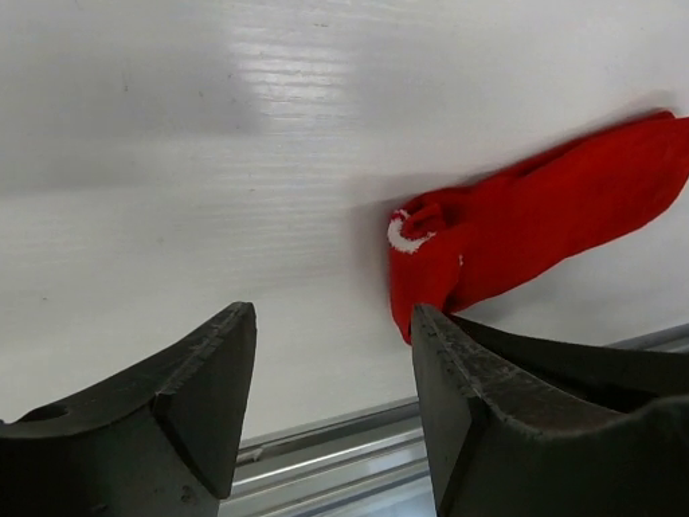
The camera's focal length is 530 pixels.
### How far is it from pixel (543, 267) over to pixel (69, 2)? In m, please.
0.243 m

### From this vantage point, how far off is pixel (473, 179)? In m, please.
0.240 m

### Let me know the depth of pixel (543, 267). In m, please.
0.283 m

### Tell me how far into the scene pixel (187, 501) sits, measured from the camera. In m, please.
0.088 m

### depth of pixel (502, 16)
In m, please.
0.195 m

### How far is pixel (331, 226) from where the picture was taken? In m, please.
0.221 m

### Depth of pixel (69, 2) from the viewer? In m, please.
0.138 m

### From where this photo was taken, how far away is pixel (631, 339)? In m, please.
0.420 m

